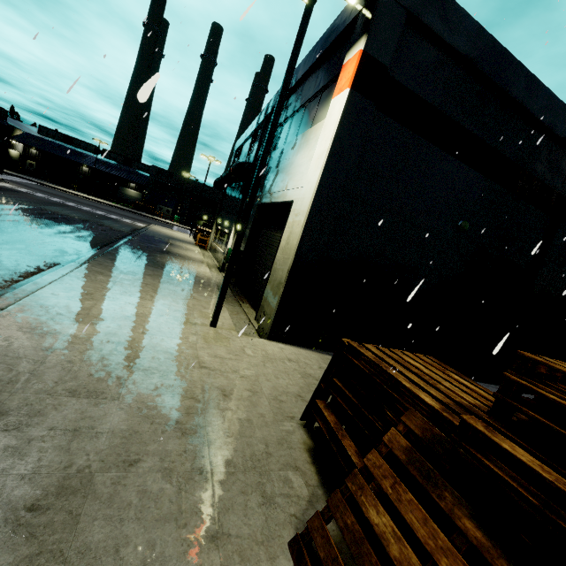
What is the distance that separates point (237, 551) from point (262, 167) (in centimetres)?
750

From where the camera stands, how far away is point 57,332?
212 inches

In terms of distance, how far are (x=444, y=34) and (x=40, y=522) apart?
12.8m

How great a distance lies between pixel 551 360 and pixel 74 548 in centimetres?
438

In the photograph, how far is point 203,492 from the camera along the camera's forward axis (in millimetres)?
3215

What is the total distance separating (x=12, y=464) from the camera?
2.84m

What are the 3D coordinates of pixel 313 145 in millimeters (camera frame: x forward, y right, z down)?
(9555, 1030, -4643)

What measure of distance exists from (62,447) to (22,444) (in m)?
0.37

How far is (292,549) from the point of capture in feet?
9.46

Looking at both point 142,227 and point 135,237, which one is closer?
point 135,237

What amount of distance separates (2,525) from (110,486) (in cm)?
80

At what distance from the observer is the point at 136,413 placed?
13.3 ft

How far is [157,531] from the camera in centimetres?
269

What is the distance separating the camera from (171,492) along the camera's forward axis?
10.2ft

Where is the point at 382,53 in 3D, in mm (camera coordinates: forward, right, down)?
(7746, 2723, -6282)

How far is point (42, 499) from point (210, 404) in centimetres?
236

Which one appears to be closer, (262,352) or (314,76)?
(262,352)

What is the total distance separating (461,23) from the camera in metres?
8.23

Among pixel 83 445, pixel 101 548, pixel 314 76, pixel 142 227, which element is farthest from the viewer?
pixel 142 227

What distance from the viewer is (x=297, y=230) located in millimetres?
8438

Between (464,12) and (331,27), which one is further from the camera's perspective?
(331,27)

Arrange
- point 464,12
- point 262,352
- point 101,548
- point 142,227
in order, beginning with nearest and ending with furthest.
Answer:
1. point 101,548
2. point 262,352
3. point 464,12
4. point 142,227

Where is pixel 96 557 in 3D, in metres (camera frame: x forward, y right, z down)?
(2.35, -1.55, 2.28)
